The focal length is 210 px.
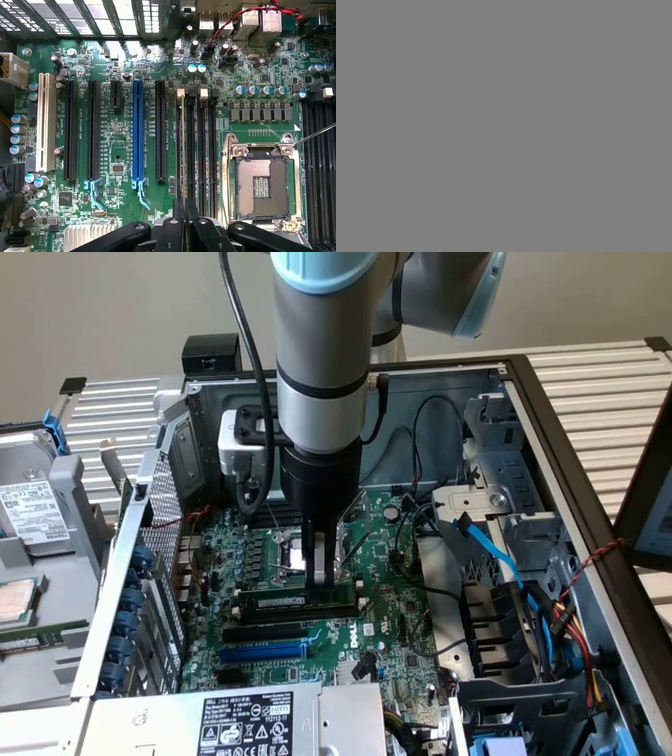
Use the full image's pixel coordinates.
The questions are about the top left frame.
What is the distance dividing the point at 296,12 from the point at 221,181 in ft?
0.56

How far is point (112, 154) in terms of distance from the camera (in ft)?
0.63

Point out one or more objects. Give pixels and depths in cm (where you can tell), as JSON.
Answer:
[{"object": "open CPU socket", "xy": [262, 181], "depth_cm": 19.6}, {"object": "ram", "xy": [182, 147]}]

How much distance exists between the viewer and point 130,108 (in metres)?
0.20

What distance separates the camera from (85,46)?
0.20 metres

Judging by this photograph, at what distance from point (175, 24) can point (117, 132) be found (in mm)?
118

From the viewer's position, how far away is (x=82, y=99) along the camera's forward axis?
0.641 feet

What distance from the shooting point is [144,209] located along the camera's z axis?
0.626 ft

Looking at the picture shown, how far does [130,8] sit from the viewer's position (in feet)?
0.52

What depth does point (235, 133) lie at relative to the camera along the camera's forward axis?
199 millimetres

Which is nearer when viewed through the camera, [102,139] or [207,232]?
[207,232]

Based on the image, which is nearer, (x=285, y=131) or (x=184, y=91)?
(x=184, y=91)

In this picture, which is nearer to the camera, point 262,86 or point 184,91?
point 184,91

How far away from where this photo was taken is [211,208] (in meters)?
0.19

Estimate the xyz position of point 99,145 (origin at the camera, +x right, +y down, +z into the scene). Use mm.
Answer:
(-64, 18, 193)

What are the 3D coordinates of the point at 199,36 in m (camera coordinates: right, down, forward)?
(0.031, -0.087, 0.203)

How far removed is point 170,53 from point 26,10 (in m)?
0.12

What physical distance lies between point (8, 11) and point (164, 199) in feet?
0.65
